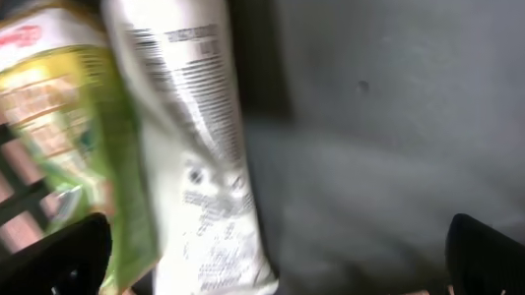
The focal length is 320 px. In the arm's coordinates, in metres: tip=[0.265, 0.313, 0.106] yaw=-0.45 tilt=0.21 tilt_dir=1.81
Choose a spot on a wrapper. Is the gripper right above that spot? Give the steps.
Wrapper: pixel (55, 118)
Going straight down, the gripper lands at: (291, 135)
Gap right in the picture ≈ -0.095 m
Gap up in the picture ≈ 0.021 m
Picture right, in the arm's axes = (cos(yaw), sin(yaw)) = (cos(-0.45), sin(-0.45)) = (0.900, -0.435)
Picture up, in the arm's axes = (-sin(yaw), cos(yaw)) = (0.435, 0.900)
Move = gap right · picture right + gap up · picture up = -0.095 · (0.900, -0.435) + 0.021 · (0.435, 0.900) = (-0.076, 0.060) m
New position = tip + move = (0.265, 0.313) + (-0.076, 0.060) = (0.189, 0.373) m
Distance to move = √((-0.076)² + 0.060²) = 0.097 m
Lined up (within 0.02 m)? 0.097 ≥ 0.02, so no
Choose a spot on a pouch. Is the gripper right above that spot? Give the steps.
Pouch: pixel (193, 138)
Going straight down, the gripper lands at: (291, 135)
Gap right in the picture ≈ -0.040 m
Gap up in the picture ≈ 0.012 m
Picture right, in the arm's axes = (cos(yaw), sin(yaw)) = (cos(-0.45), sin(-0.45)) = (0.900, -0.435)
Picture up, in the arm's axes = (-sin(yaw), cos(yaw)) = (0.435, 0.900)
Move = gap right · picture right + gap up · picture up = -0.040 · (0.900, -0.435) + 0.012 · (0.435, 0.900) = (-0.031, 0.028) m
New position = tip + move = (0.265, 0.313) + (-0.031, 0.028) = (0.234, 0.341) m
Distance to move = √((-0.031)² + 0.028²) = 0.042 m
Lined up (within 0.02 m)? 0.042 ≥ 0.02, so no
